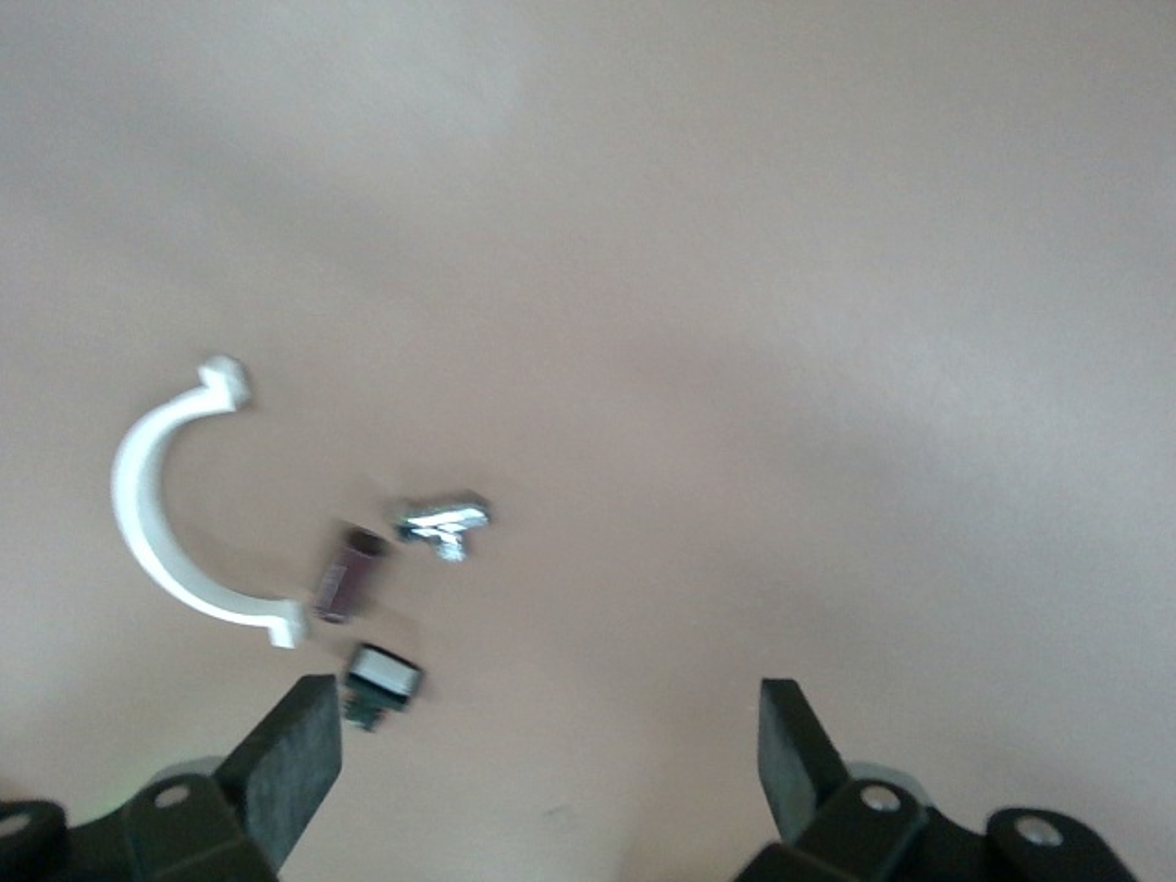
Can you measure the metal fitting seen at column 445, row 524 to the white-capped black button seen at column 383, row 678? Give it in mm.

It comes to 125 millimetres.

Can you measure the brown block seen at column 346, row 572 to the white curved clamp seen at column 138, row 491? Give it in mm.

It comes to 147 millimetres.

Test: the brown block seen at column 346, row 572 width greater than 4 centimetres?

no

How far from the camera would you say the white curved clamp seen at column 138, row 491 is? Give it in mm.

About 465 millimetres from the camera.

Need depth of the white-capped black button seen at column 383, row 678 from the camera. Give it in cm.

The white-capped black button seen at column 383, row 678 sits about 49.3 centimetres away.

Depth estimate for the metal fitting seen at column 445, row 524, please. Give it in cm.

Depth: 46.3 centimetres.

